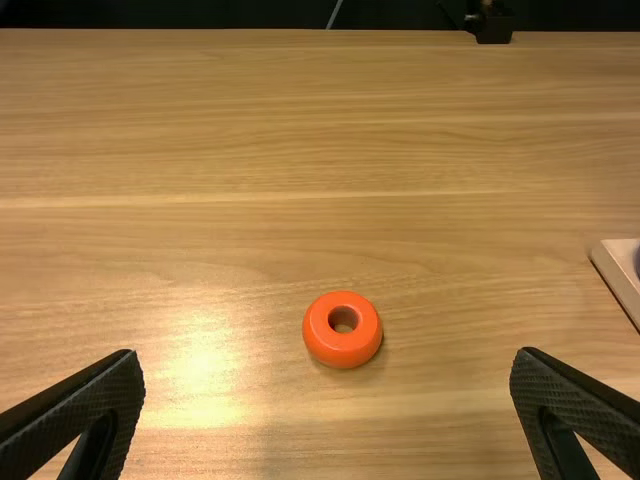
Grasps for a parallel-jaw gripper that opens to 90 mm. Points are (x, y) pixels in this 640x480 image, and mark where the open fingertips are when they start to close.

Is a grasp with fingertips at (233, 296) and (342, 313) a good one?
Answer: No

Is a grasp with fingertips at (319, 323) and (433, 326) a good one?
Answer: No

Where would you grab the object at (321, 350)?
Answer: [[284, 328], [397, 344]]

